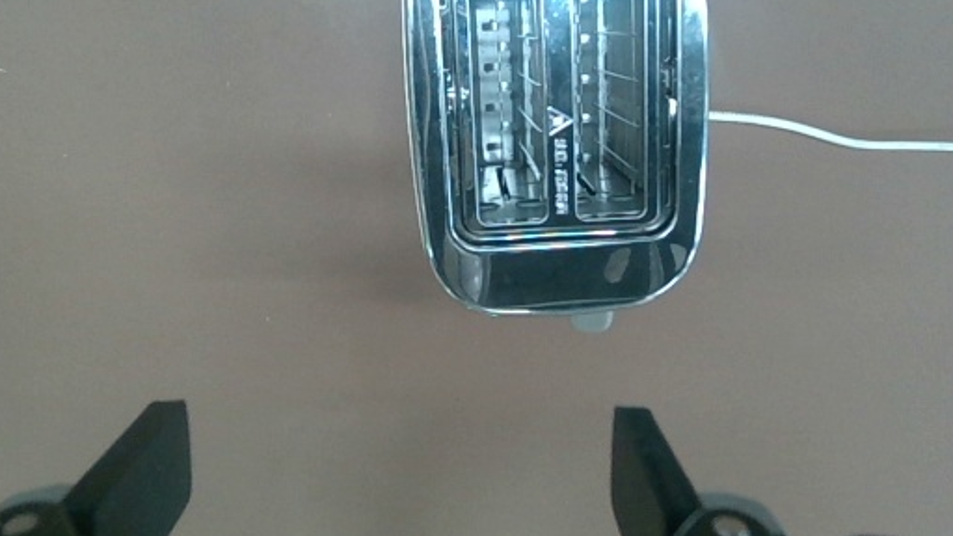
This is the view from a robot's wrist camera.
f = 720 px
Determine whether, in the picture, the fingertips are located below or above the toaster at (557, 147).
below

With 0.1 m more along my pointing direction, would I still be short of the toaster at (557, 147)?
yep

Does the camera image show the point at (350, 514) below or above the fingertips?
below

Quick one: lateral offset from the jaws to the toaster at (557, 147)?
right 0.066 m

